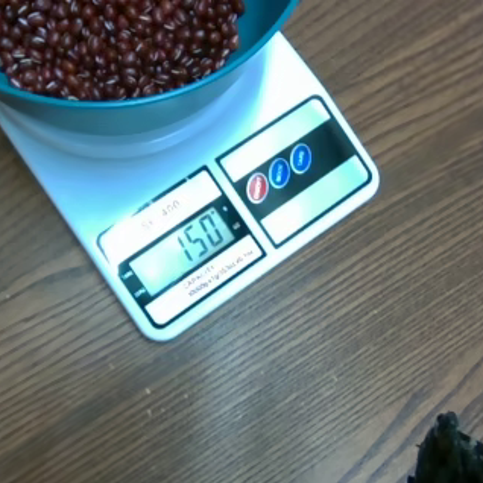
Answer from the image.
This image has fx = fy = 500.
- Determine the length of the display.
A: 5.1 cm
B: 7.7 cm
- A
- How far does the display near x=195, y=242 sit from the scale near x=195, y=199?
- 2.1 cm.
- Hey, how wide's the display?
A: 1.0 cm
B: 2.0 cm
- B
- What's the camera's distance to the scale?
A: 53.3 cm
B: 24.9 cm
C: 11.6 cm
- B
